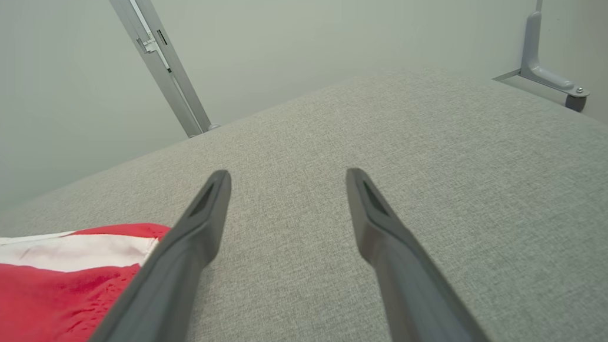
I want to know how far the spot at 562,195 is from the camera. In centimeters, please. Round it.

21 cm

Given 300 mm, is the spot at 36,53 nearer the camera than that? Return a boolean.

false

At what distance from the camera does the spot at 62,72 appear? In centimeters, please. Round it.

60 cm

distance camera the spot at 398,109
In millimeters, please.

346 mm

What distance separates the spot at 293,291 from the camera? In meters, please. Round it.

0.20 m

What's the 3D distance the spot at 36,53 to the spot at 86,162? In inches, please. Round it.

11 in

